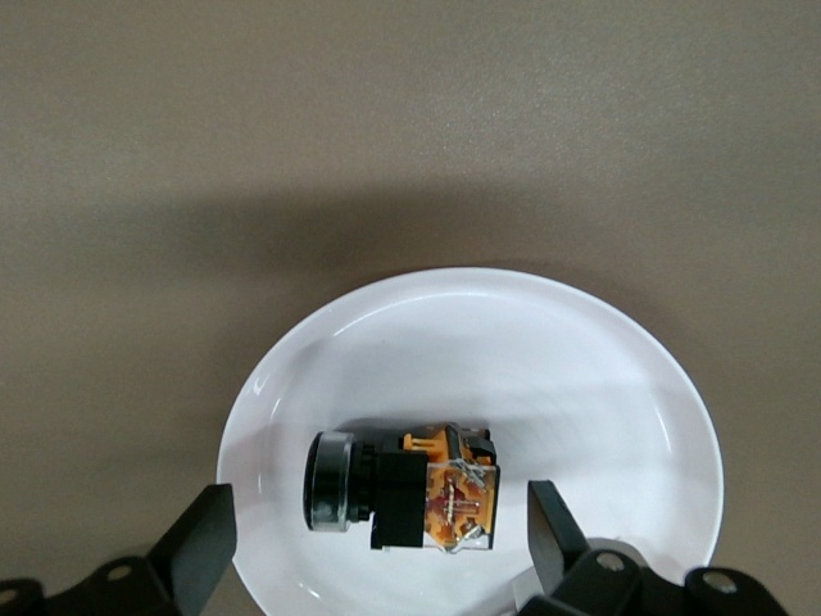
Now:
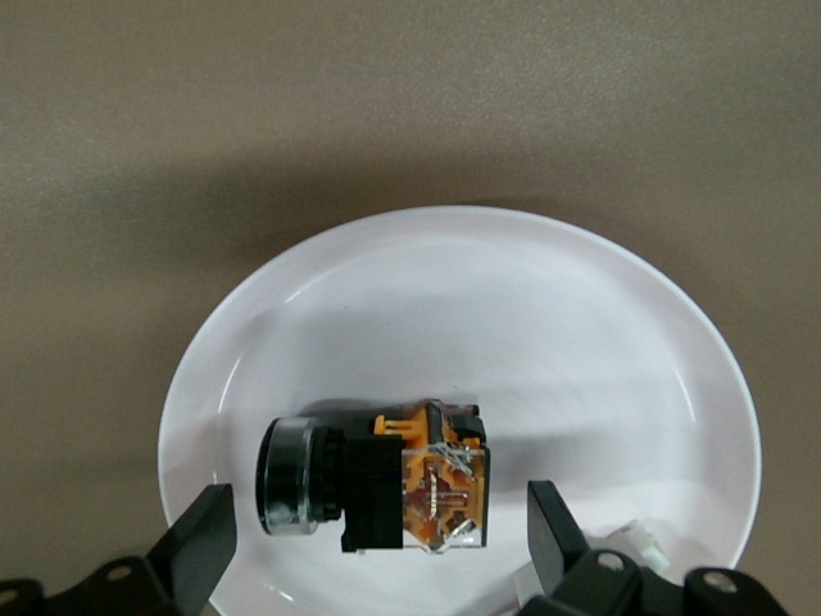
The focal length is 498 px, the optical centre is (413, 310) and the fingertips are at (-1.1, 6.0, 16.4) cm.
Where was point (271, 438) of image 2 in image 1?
[317, 448]
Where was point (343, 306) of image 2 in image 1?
[380, 340]
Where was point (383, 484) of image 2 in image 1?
[410, 491]
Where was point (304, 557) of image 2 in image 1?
[331, 556]
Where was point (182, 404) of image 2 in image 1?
[241, 418]
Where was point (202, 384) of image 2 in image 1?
[257, 402]
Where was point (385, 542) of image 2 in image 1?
[408, 540]
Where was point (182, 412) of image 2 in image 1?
[241, 424]
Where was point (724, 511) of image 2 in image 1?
[693, 530]
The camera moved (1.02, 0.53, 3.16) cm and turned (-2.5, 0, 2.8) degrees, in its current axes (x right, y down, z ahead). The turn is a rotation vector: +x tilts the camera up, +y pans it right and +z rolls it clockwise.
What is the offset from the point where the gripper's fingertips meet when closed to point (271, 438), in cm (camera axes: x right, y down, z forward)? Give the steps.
In image 1: (317, 448)
Lens distortion: small
Without the rotation = (317, 448) rotated by (2.5, 0, -2.8) degrees = (324, 429)
Disparity in x = 324 - 271 = 53 px
Pixels from centre = 324 - 413 = -89 px
Depth = (focal length × move right - pixels from centre × move ahead) / disparity = (498 × 1.02 - (-89) × 3.16) / 53 = (507.96 - (-281.24)) / 53 = 789.2 / 53 = 14.9 cm
Right of the camera = (x - centre x) × depth / focal length = (271 - 413) × 14.9 / 498 = -4.2 cm
Down from the camera = (y - centre y) × depth / focal length = (438 - 310) × 14.9 / 498 = 3.8 cm
From the fingertips = (right, down, depth) - fingertips = (-4.2, 3.8, 14.9) - (-1.1, 6.0, 16.4) = (-3.1, -2.2, -1.5) cm
Between the fingers? no
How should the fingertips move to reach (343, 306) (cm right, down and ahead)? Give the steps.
In image 1: (380, 340)
Lens distortion: small
Without the rotation = (380, 340) rotated by (2.5, 0, -2.8) degrees = (381, 320)
Disparity in x = 381 - 343 = 38 px
Pixels from centre = 381 - 413 = -32 px
Depth = (focal length × move right - pixels from centre × move ahead) / disparity = (498 × 1.02 - (-32) × 3.16) / 38 = (507.96 - (-101.12)) / 38 = 609.08 / 38 = 16.0 cm
Right of the camera = (x - centre x) × depth / focal length = (343 - 413) × 16.0 / 498 = -2.2 cm
Down from the camera = (y - centre y) × depth / focal length = (306 - 310) × 16.0 / 498 = -0.1 cm
From the fingertips = (right, down, depth) - fingertips = (-2.2, -0.1, 16.0) - (-1.1, 6.0, 16.4) = (-1.1, -6.1, -0.4) cm
Between the fingers? no
